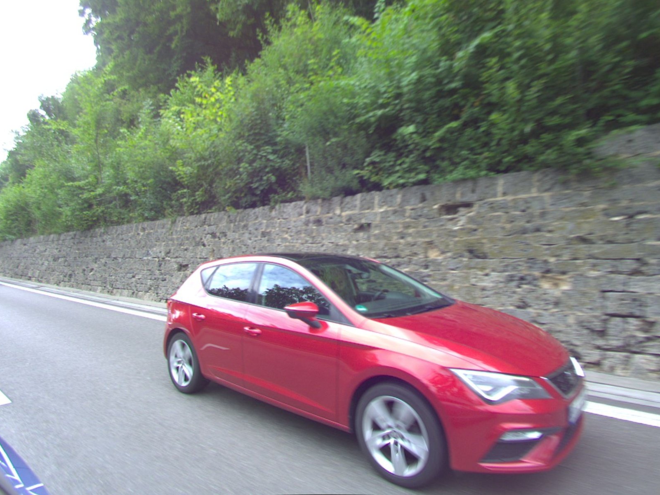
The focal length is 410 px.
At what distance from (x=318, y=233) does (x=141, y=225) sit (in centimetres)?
829

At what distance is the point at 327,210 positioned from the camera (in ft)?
26.2

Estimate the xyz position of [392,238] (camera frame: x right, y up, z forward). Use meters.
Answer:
(1.04, 0.15, 6.82)

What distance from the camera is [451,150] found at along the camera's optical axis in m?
6.49

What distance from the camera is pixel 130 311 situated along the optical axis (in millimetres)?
10936

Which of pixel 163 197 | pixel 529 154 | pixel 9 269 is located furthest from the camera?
pixel 9 269

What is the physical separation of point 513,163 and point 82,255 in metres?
16.7

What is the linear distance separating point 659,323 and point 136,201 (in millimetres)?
14273

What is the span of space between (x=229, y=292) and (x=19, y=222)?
27961 mm

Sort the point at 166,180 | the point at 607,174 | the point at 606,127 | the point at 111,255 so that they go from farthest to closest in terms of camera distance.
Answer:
the point at 111,255 > the point at 166,180 > the point at 606,127 > the point at 607,174

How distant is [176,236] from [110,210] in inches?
236

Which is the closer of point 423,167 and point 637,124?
point 637,124

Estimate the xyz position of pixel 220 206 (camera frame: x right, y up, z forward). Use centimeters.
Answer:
(-297, 108, 1118)

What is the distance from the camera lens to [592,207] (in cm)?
509

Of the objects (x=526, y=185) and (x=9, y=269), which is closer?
(x=526, y=185)

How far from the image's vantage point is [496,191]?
19.4ft

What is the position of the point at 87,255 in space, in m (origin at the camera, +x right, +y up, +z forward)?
(-9.70, -0.30, 16.42)

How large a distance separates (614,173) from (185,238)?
9.94 m

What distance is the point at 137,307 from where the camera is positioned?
37.9 ft

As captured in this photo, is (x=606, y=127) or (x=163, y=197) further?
(x=163, y=197)

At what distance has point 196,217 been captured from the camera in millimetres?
11334

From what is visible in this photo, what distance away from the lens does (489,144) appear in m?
6.19

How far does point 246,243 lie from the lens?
9.44m
